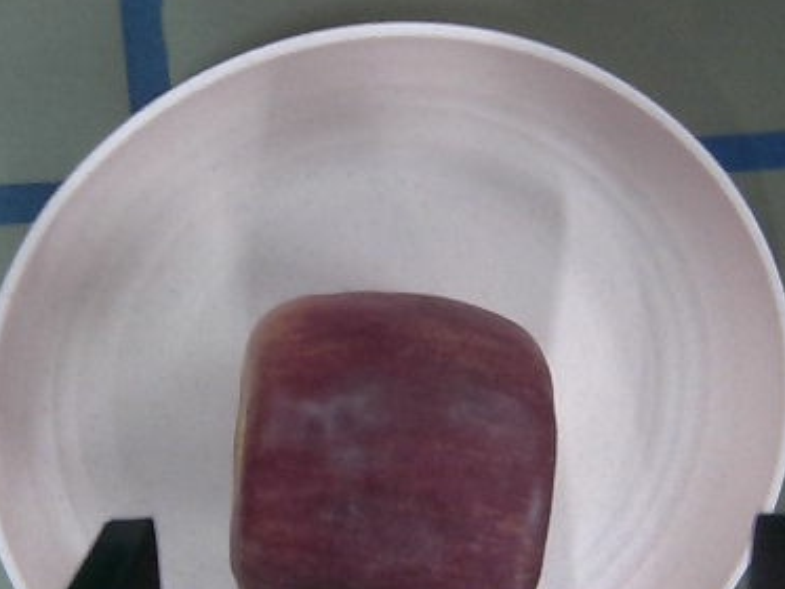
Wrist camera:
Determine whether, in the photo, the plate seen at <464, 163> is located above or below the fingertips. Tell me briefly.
In the photo, the plate seen at <464, 163> is above the fingertips.
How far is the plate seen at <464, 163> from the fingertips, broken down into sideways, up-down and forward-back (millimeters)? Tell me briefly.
Approximately 7mm to the right, 55mm up and 94mm forward.
